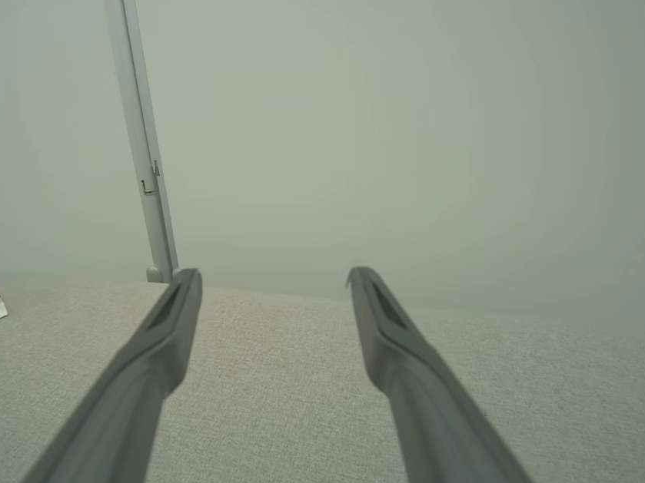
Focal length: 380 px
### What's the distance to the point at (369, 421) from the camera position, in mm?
274mm

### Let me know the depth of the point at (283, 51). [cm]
61.3cm

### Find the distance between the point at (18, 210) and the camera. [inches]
33.3in

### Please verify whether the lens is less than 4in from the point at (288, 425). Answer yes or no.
no

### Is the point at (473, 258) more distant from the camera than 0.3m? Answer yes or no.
yes

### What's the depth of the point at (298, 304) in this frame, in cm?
44.8cm

